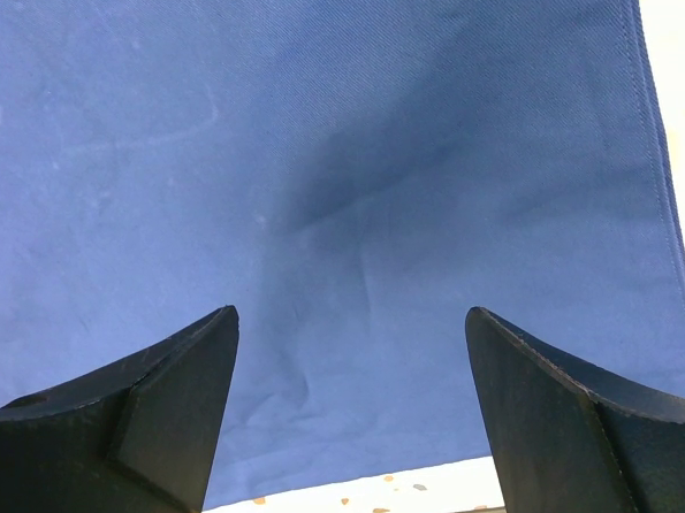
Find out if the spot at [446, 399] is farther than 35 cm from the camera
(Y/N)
N
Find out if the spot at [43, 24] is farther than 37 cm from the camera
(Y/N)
N
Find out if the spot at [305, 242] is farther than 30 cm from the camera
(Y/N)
N
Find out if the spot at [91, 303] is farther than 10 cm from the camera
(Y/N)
Y
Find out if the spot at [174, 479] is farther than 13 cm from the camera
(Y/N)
N
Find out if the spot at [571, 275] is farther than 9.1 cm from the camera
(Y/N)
Y
